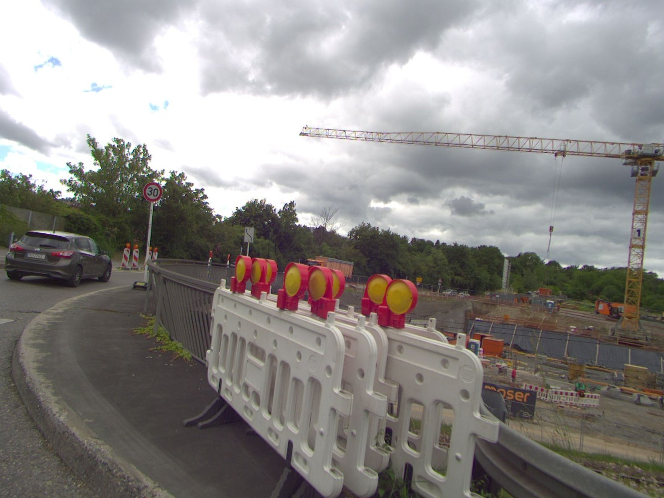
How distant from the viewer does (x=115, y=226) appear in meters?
34.1

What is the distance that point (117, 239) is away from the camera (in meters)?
35.2

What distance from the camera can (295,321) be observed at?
33.0 metres

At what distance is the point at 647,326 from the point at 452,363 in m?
52.9

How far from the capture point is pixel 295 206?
2773 inches

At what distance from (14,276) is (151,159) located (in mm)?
31081

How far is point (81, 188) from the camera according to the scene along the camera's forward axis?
32.9 meters

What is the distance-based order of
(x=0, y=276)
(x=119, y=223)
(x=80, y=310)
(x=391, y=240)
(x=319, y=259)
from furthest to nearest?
(x=391, y=240)
(x=319, y=259)
(x=119, y=223)
(x=0, y=276)
(x=80, y=310)

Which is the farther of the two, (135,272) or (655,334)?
(655,334)

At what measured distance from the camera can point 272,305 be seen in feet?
9.77

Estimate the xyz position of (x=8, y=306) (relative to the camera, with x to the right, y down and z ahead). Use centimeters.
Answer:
(-614, 105, 740)

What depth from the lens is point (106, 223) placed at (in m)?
33.5

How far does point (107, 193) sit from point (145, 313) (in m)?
34.2

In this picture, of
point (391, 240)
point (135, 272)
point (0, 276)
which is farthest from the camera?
point (391, 240)

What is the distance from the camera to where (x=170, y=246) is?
4099cm

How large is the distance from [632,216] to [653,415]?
4171 cm

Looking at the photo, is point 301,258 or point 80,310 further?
point 301,258

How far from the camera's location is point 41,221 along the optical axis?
1093 inches

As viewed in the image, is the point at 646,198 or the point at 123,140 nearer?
the point at 123,140

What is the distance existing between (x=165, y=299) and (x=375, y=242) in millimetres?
74201

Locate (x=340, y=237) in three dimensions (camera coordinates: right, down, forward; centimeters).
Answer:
(140, -198, 7449)

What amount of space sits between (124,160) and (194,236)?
1042cm

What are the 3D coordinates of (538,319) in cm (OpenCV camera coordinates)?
(3405, 1133, 6976)
